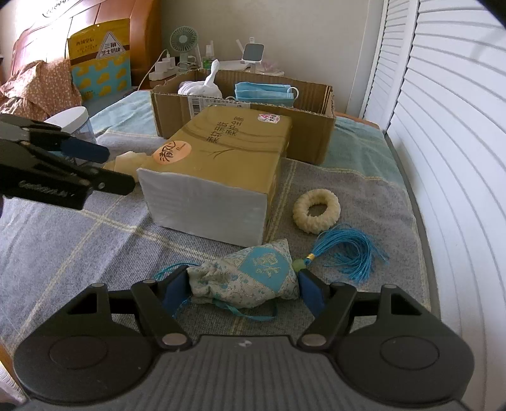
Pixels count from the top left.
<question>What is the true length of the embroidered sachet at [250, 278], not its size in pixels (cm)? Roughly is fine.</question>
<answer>6 centimetres.</answer>
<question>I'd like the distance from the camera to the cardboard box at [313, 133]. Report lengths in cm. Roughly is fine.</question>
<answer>24 centimetres.</answer>
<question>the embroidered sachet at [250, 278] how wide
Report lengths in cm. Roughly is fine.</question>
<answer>3 centimetres.</answer>
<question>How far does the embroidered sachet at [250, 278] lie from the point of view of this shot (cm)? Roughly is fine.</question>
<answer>13 centimetres.</answer>
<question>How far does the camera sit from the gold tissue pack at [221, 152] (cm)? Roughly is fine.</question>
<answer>16 centimetres.</answer>
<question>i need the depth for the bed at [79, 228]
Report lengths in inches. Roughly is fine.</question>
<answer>7 inches.</answer>
